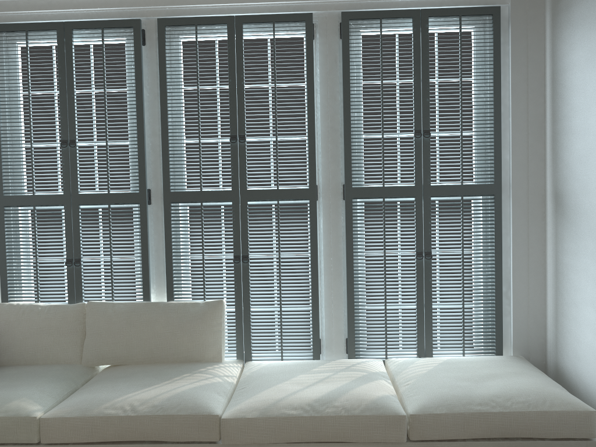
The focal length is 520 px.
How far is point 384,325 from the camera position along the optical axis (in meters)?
2.90

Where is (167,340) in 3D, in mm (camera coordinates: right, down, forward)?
(-701, 632, 2780)

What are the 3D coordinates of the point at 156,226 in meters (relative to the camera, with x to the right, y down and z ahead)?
(-0.81, 0.02, 2.97)

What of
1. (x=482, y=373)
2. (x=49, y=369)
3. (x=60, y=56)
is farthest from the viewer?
(x=60, y=56)

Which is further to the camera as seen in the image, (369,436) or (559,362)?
(559,362)

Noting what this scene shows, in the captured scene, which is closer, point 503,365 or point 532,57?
point 503,365

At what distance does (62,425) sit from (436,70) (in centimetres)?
257

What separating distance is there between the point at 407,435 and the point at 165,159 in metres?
1.88

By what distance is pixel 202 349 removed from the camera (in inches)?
109

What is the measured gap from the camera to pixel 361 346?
2.92m

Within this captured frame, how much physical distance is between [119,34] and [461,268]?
2.34 meters

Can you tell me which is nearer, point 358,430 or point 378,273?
point 358,430

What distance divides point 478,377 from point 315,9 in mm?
2107

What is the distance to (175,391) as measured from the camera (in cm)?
236

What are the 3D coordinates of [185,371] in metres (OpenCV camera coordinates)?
(-0.57, 0.75, 2.64)

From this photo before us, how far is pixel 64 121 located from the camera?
2.90 m

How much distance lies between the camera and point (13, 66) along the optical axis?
2.97 metres

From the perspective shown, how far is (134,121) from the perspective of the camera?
296cm

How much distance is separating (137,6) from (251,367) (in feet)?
6.85

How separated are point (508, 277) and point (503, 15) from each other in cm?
146

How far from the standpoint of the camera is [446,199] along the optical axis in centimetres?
287

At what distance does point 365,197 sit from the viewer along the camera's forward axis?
2.87 metres

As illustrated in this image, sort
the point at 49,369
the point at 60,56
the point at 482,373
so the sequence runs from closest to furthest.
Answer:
the point at 482,373
the point at 49,369
the point at 60,56
